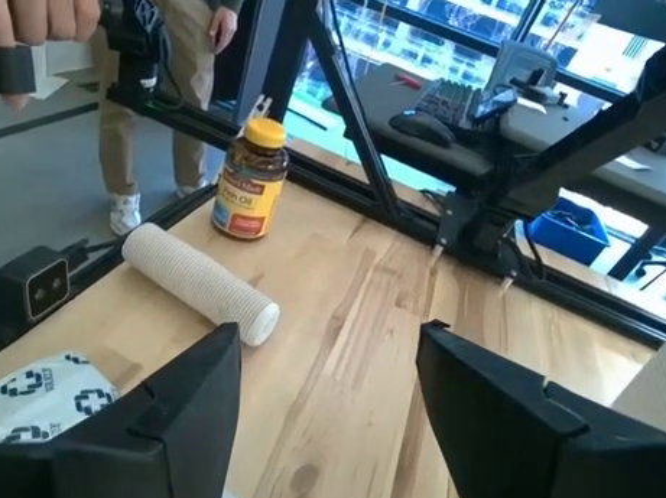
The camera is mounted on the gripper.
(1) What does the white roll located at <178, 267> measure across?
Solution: 48mm
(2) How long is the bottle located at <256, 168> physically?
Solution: 141mm
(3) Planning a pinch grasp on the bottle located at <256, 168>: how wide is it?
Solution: 69mm
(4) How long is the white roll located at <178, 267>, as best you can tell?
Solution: 168mm
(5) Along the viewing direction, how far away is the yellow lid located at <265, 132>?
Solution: 509mm
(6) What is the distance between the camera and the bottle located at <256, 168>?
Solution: 516mm
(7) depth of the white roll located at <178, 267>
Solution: 437mm
